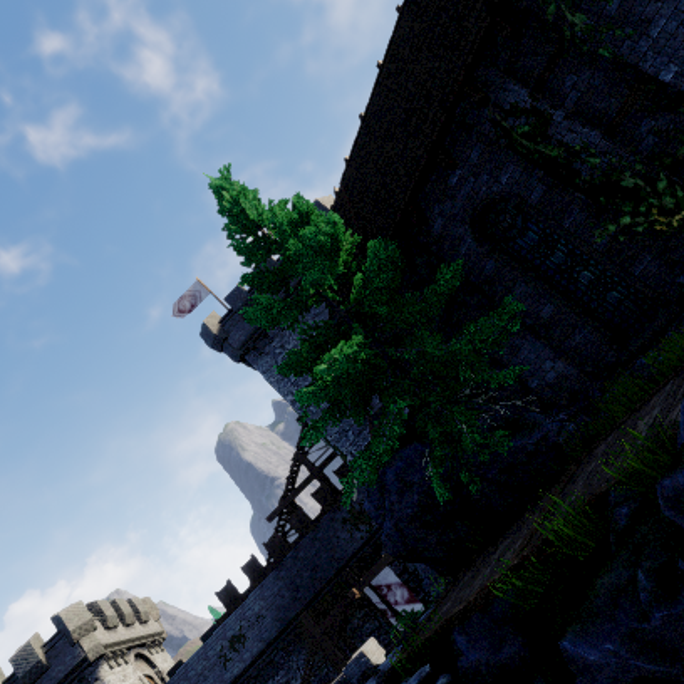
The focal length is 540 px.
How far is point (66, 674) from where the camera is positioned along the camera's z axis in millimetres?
28854

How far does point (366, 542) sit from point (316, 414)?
304 inches

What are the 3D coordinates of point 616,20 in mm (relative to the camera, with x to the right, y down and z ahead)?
(4255, -4991, 8407)

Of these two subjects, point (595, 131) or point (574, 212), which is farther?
point (574, 212)

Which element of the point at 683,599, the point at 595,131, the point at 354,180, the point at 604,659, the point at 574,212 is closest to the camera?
the point at 683,599

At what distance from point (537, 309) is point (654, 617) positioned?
820 centimetres

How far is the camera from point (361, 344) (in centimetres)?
1045

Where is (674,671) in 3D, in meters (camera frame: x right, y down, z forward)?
(2.30, 2.28, 3.71)

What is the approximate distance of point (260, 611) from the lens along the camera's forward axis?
99.0ft

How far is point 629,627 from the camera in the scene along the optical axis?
3816mm

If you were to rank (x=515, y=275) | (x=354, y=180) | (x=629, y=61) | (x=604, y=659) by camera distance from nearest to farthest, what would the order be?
(x=604, y=659)
(x=629, y=61)
(x=515, y=275)
(x=354, y=180)

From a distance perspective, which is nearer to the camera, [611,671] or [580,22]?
[611,671]

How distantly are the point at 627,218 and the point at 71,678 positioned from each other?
113 feet

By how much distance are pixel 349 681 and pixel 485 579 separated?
11.6m

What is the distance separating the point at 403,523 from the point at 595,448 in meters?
3.96

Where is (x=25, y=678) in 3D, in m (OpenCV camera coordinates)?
(-16.98, 18.04, 28.54)

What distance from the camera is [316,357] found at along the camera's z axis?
36.3 feet

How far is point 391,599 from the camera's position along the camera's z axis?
25.0m

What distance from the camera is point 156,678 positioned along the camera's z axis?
3440cm

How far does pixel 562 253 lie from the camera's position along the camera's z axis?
10825mm

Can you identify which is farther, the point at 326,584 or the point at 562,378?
the point at 326,584

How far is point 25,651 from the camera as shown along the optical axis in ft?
95.1

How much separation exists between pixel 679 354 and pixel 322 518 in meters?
26.2
